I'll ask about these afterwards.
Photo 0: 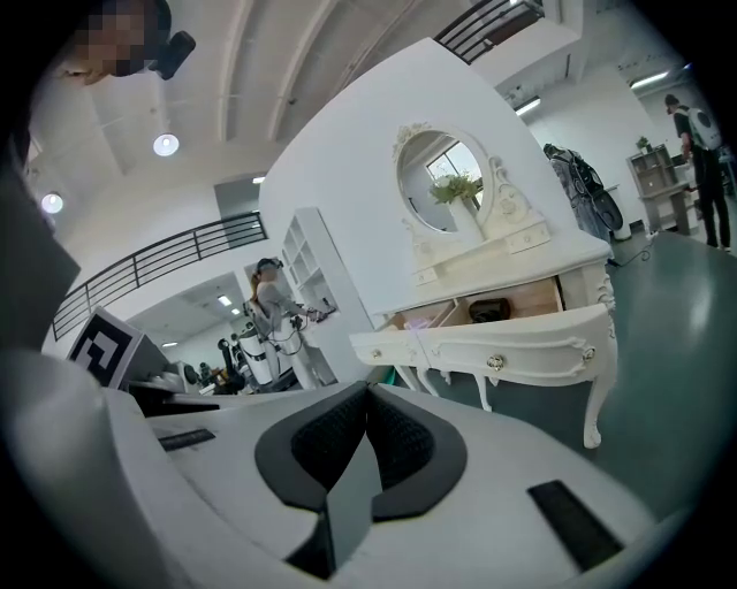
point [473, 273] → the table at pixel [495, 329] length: 55.8 centimetres
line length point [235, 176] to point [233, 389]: 470.2 centimetres
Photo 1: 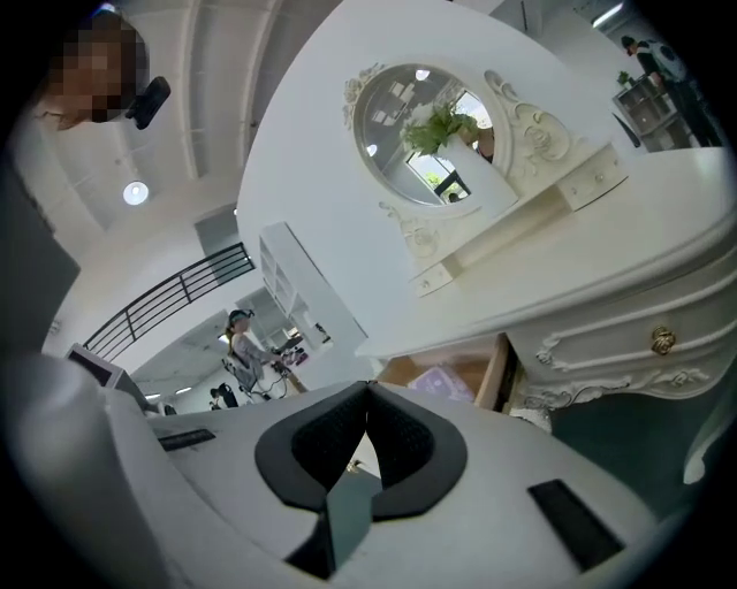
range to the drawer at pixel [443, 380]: 26.6 centimetres
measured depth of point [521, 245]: 33.4 centimetres
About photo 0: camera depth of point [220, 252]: 293.4 centimetres
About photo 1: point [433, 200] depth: 54.9 centimetres
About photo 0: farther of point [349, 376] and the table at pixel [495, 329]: point [349, 376]
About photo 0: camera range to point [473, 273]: 74.2 centimetres
